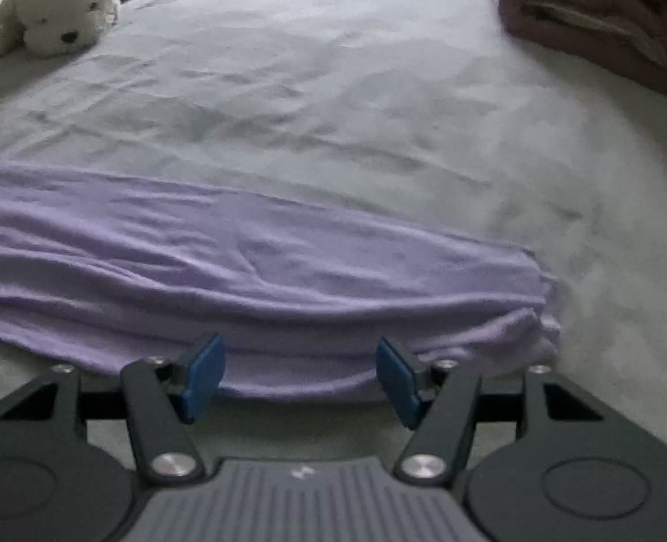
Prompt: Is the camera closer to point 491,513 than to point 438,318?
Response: Yep

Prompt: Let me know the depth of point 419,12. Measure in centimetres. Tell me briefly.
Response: Somewhere near 52.8 cm.

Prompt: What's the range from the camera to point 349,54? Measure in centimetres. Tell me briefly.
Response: Around 39.1 cm.

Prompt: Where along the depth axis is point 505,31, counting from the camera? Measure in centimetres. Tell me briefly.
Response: The camera is 52.0 cm from point 505,31.

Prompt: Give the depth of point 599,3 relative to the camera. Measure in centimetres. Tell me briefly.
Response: Estimated at 45.2 cm.

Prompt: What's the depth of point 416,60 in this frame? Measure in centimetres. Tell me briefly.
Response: Around 39.5 cm.

